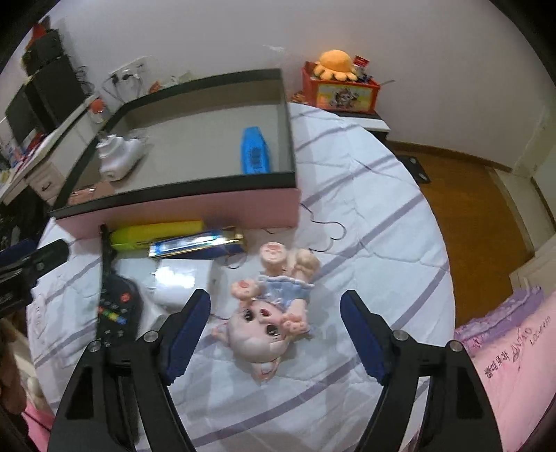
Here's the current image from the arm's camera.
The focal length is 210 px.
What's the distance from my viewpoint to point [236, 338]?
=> around 11.1 cm
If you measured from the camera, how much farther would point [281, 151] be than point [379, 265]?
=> around 6.5 cm
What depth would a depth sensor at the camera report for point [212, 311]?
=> around 14.7 cm
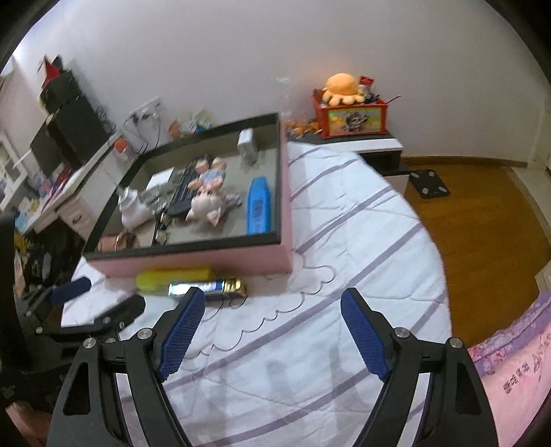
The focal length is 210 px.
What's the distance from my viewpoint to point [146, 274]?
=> around 20.9 cm
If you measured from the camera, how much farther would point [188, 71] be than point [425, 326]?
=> around 63.3 cm
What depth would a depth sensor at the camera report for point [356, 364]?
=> around 13.1 cm
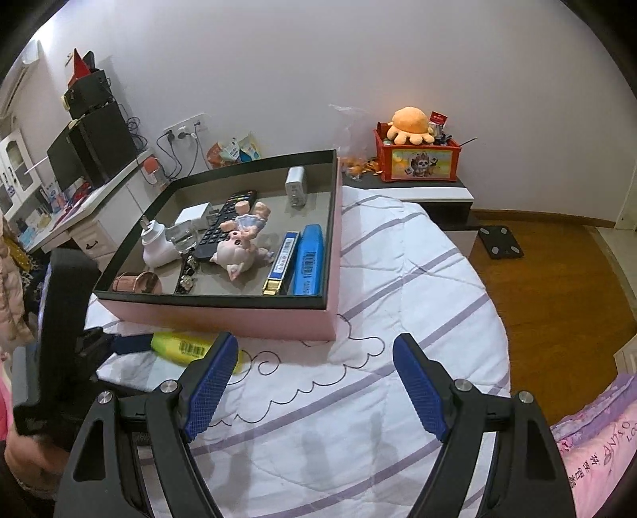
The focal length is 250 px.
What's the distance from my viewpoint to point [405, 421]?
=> around 13.8 cm
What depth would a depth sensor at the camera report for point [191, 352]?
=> around 18.8 cm
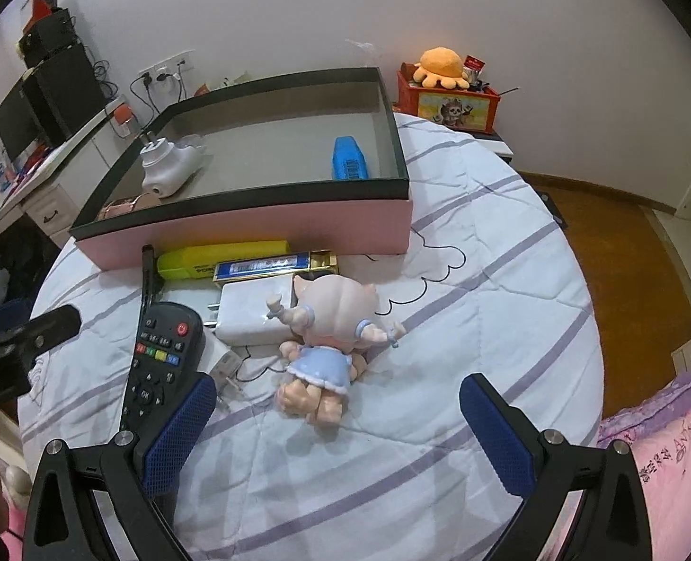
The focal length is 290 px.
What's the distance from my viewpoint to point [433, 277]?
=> around 17.8 cm
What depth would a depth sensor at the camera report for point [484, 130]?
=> around 86.0 cm
